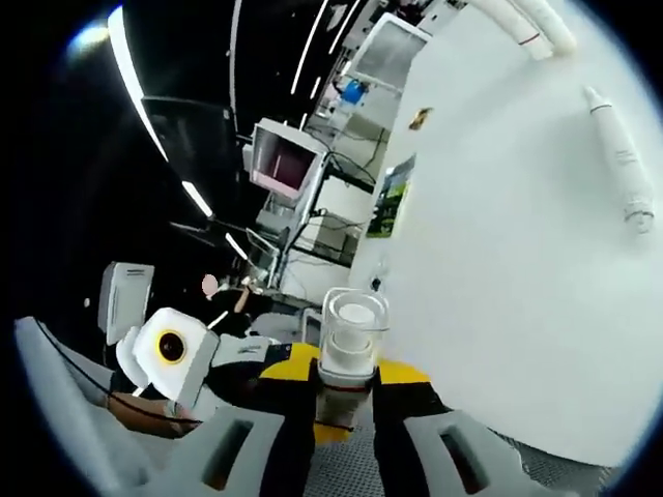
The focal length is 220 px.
Taking depth into account, the spot at 477,413 and the spot at 266,242 are 132.6 centimeters apart.
The spot at 344,120 is at a depth of 275.5 centimeters.
Of the two, the spot at 477,413 and the spot at 373,153, the farther is the spot at 373,153.
The spot at 373,204 lies at roughly 45.1 centimeters from the camera.
Subtracting the depth of the spot at 403,187 from that of the spot at 266,242 gives 94.4 centimeters.
The straight-line distance between the spot at 344,120 and the spot at 403,187 is 309.4 centimeters.
Measured in 3D, the distance from the spot at 373,153 to the spot at 394,142 is 331.8 centimeters.
The picture puts the spot at 394,142 at a depth of 47.5 centimeters.
